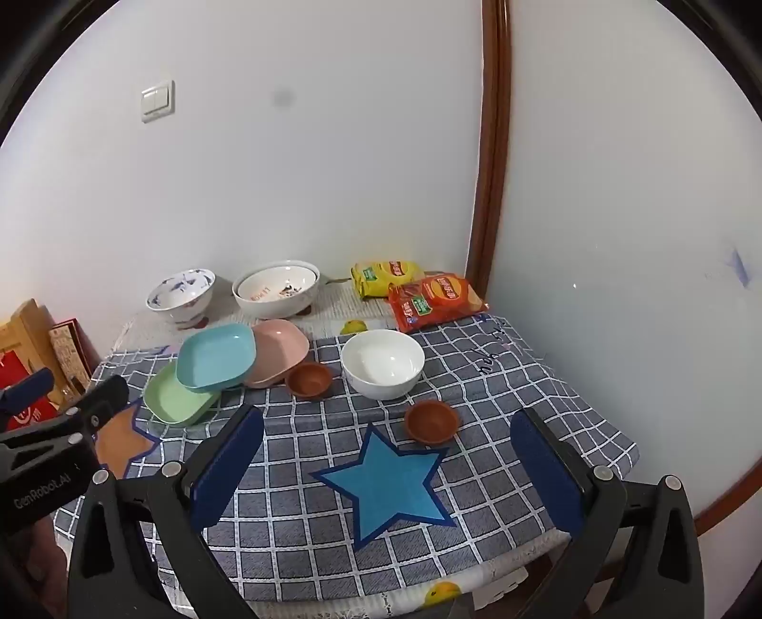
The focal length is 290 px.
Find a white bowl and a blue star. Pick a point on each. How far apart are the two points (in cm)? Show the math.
White bowl: pixel (382, 362), depth ≈ 47.0 cm
Blue star: pixel (387, 484), depth ≈ 31.8 cm
Gap across the image ≈ 13.3 cm
Depth gap = 47.0 − 31.8 = 15.2 cm
Straight-line distance = √(gap across the image² + depth gap²) = √(13.3² + 15.2²) = 20.2 cm
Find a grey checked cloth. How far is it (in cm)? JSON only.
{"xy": [281, 540], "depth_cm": 24.7}
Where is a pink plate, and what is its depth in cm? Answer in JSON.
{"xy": [281, 344], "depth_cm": 51.1}
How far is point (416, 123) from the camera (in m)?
0.578
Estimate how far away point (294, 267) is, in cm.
67.3
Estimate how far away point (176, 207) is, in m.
0.521
